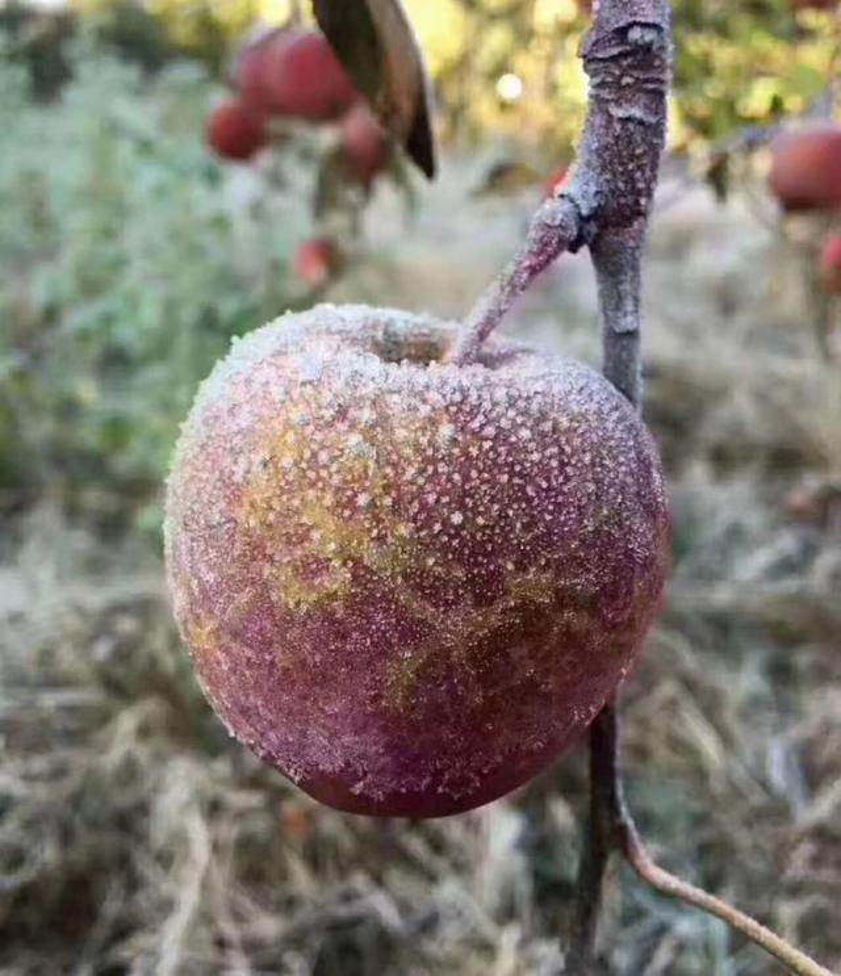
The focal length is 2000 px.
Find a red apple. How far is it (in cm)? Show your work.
Location: (410, 557)
Opposite edges: (213, 372), (591, 719)
Span in pixels = √((591 − 213)² + (719 − 372)²) = 513 px
Actual span ≈ 7.6 cm
Depth = focal length × actual span / span in pixels = 2000 × 7.6 / 513 = 29.6 cm
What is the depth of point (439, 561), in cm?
28.7
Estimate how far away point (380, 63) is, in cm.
36.9
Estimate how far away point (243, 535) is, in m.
0.298
